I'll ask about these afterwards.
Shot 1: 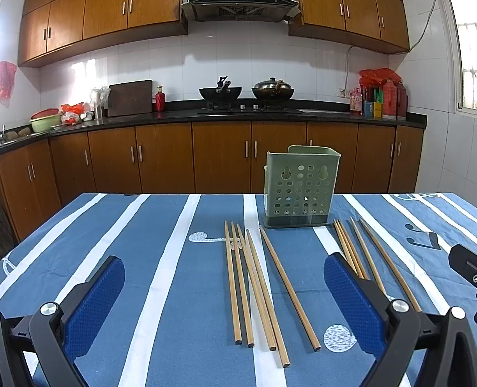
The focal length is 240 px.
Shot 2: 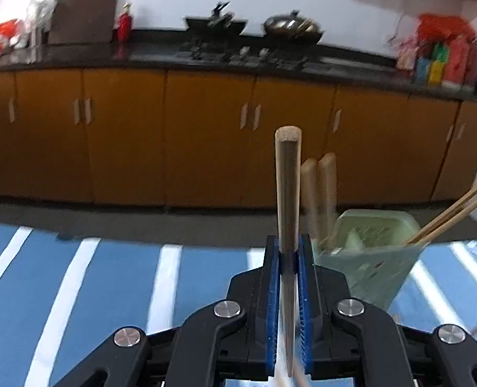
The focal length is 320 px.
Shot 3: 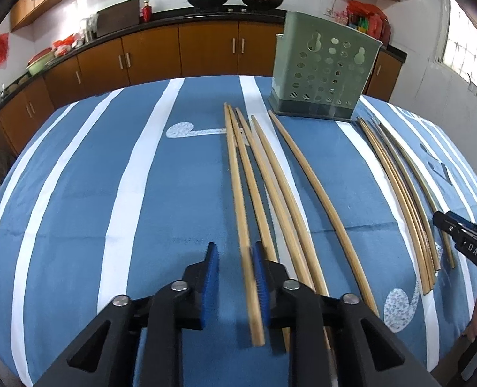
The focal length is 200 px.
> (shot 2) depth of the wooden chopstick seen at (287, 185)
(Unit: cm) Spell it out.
Ten centimetres.
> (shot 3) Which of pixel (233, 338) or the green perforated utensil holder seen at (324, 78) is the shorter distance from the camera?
Pixel (233, 338).
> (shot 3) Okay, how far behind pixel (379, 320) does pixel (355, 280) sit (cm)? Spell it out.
Seven centimetres.
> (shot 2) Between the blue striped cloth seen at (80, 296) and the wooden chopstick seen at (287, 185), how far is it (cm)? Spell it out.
Thirty-eight centimetres.
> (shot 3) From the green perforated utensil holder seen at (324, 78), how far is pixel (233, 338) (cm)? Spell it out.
Twenty-eight centimetres.
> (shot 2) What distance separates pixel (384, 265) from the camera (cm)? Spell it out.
Thirty-one centimetres.
